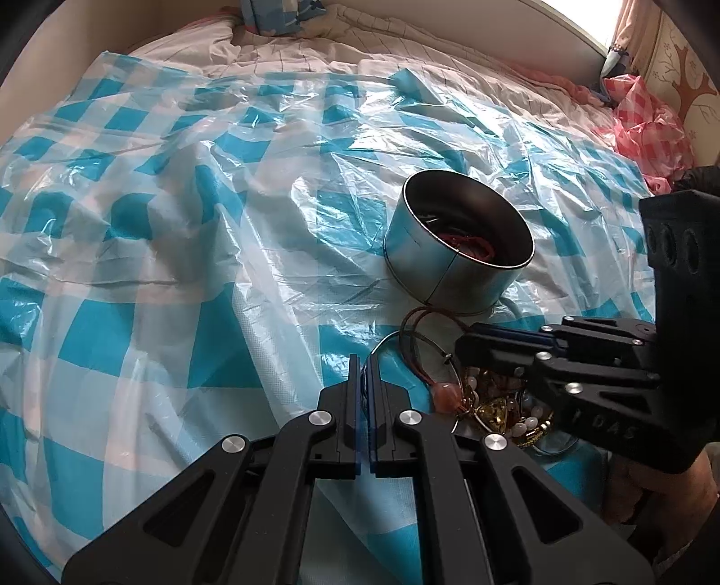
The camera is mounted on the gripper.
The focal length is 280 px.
Pick the farther one: the surface at <429, 239> or the surface at <320, 437>.
Options: the surface at <320, 437> | the surface at <429, 239>

the surface at <429, 239>

The surface at <320, 437> from the surface at <494, 213>, distance?
Options: 19.9cm | 4.0cm | 6.9cm | 11.7cm

19.9cm

How far is the surface at <389, 68> from me, looking through this camera?
Options: 60.2cm | 42.2cm

42.2cm

How far is the surface at <376, 407> from me, looking through this camera?
Options: 6.0cm | 3.0cm | 4.3cm | 8.5cm

8.5cm

Straight-line distance, the surface at <389, 518> to the surface at <501, 343>?
Options: 2.5cm | 6.2cm | 4.0cm | 9.8cm

9.8cm

Find the distance between the surface at <494, 213> and the camera.
Options: 78.6cm | 39.0cm | 19.3cm | 9.6cm

19.3cm

Range to the surface at <501, 343>?
Options: 36.7cm | 12.4cm | 21.4cm

12.4cm

Length of the straight line joining the surface at <376, 407> and the surface at <389, 68>?
Options: 31.9cm | 17.0cm | 59.8cm | 112.2cm

59.8cm

